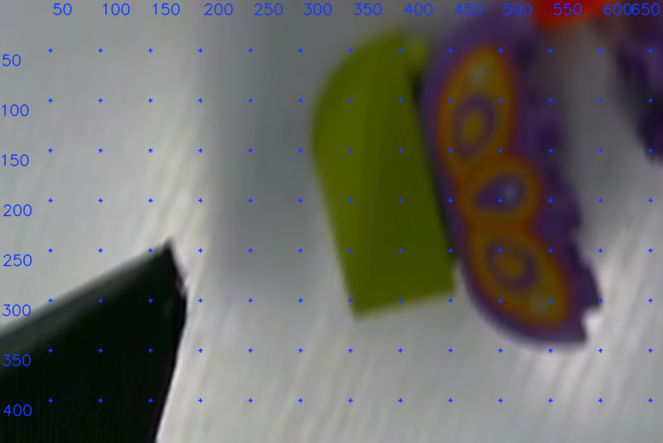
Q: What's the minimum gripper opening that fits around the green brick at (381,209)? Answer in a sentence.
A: The real width of the green brick at (381,209) is roughly 0.7 in.
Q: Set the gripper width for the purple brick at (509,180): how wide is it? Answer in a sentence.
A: The span of the purple brick at (509,180) from edge to edge is 0.8 in.
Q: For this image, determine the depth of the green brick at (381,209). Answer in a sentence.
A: The green brick at (381,209) sits 6.8 in from the camera.
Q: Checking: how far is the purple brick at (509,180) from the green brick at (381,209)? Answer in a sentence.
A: From the purple brick at (509,180) to the green brick at (381,209) it is 0.9 in.
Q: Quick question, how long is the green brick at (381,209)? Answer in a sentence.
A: The span of the green brick at (381,209) along its longest direction is 1.8 in.
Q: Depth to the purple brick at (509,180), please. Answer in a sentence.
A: Looking through the camera, the purple brick at (509,180) is about 6.8 in away.
